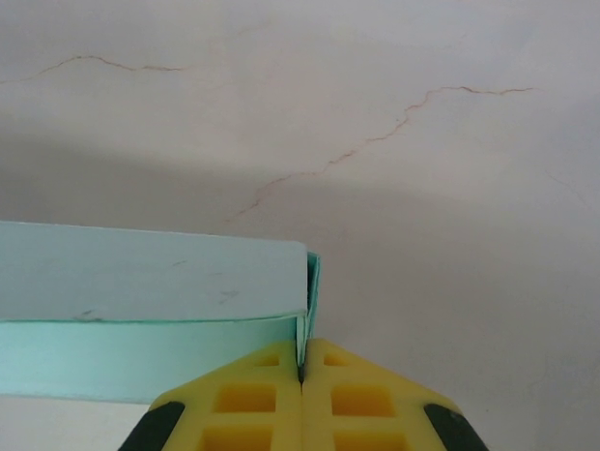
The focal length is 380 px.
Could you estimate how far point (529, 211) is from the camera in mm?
224

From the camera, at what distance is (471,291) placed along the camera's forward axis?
0.206m

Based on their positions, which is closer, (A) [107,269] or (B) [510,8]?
(A) [107,269]

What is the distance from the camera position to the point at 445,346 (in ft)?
0.643

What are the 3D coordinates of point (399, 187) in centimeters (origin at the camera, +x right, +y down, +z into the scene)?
(5.9, -2.3, 22.6)

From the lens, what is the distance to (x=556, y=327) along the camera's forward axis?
0.202m

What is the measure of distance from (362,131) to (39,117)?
0.657 ft

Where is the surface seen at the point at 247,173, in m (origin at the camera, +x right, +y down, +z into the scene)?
(-0.031, -0.030, 0.224)

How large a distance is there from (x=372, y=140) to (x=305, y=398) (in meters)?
0.194

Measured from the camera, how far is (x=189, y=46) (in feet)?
0.834

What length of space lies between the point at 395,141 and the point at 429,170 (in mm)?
27

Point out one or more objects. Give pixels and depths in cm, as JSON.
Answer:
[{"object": "paper box", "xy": [135, 275], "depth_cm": 10.1}]

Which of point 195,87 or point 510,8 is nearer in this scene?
point 195,87

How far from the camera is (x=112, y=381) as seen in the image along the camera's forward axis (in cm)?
12.4

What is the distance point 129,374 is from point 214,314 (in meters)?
0.056

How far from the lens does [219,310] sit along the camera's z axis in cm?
9.0

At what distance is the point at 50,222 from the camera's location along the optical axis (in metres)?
0.209
